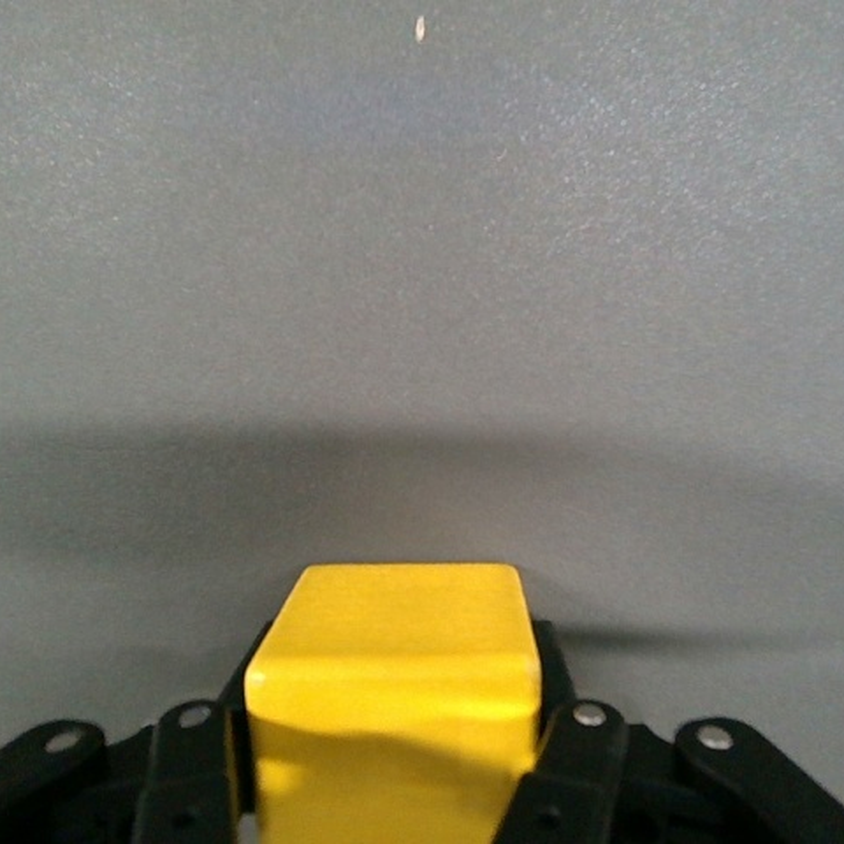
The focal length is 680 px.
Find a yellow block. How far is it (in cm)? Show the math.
Pixel: (392, 681)
Edge pixels: (248, 703), (538, 703)
Apparent size = 538 - 248 = 290 px
Physical size ≈ 4.9 cm
Distance = focal length · physical size / apparent size = 680 · 4.9 / 290 = 11.5 cm
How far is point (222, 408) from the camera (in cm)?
15.9
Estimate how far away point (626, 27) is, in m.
0.145
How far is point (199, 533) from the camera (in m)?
0.163
